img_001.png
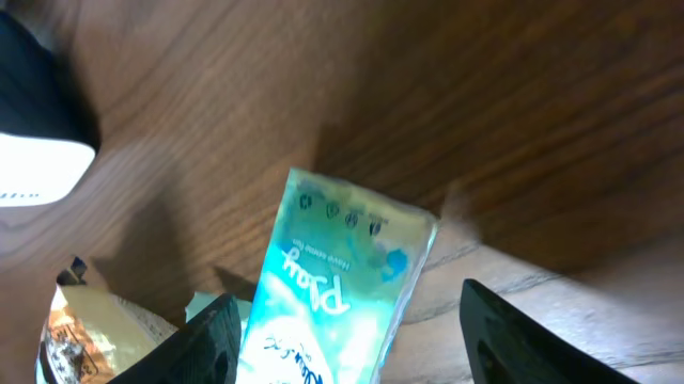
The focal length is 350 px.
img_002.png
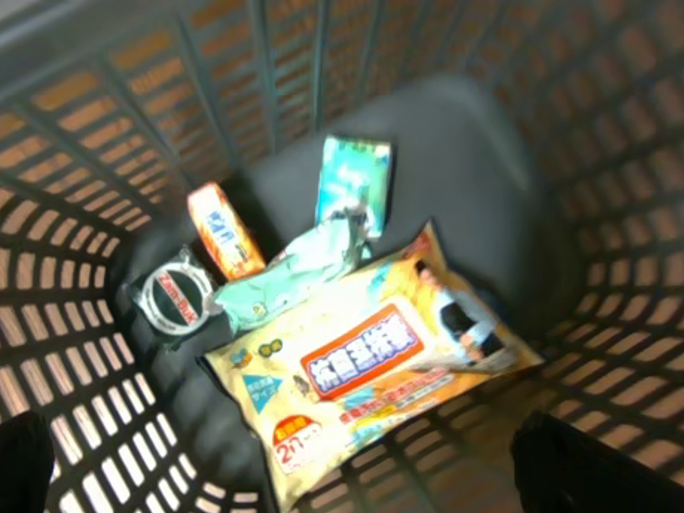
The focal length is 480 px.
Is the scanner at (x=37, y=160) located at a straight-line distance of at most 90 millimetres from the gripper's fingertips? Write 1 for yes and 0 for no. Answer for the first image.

0

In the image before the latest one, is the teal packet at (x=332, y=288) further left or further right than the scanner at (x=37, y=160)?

right

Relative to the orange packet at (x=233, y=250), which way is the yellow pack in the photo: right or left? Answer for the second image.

right

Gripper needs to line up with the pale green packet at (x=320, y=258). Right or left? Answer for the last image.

right

